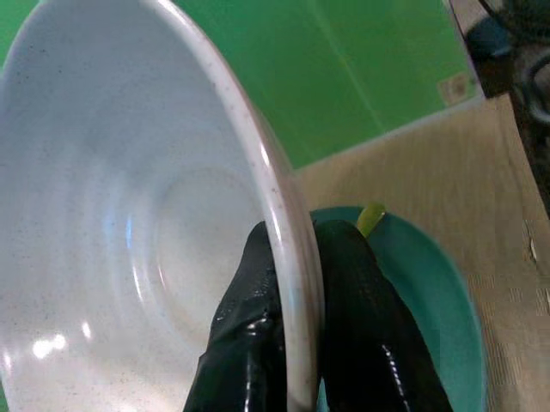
**Hey, which is nearer the camera, pixel (x=70, y=395) or pixel (x=95, y=79)?**
pixel (x=95, y=79)

**Hey, which is nearer the camera, pixel (x=196, y=168) or pixel (x=116, y=262)?**
pixel (x=196, y=168)

**Hey, which is nearer the camera, pixel (x=294, y=297) or pixel (x=14, y=352)?**
pixel (x=294, y=297)

**How far is pixel (x=70, y=395) located from pixel (x=95, y=79)? Use cm.**
12.9 centimeters

**distance camera pixel (x=29, y=296)
Use cm.**
15.3 centimeters

**How far is pixel (x=196, y=168) to pixel (x=14, y=352)? Use cm.**
11.7 centimeters

